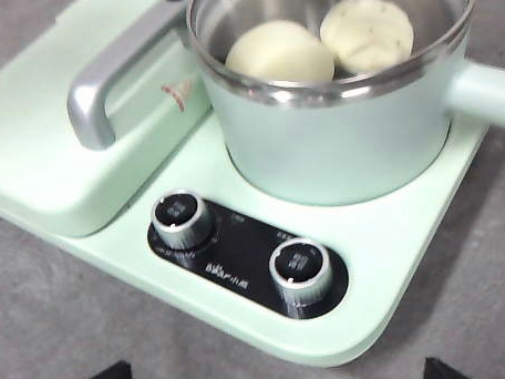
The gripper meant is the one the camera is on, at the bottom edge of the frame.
(1) Find: distance between gripper tips and the green-flecked bun seen at x=368, y=29.
Solution: 24.3 cm
(2) Tell me the distance from the viewpoint to the smooth cream bun seen at x=279, y=50.
Solution: 28.7 cm
(3) Check whether the steamer seen at x=335, y=137 sits less than 8 cm away from the jaw tips. True or false?
Solution: false
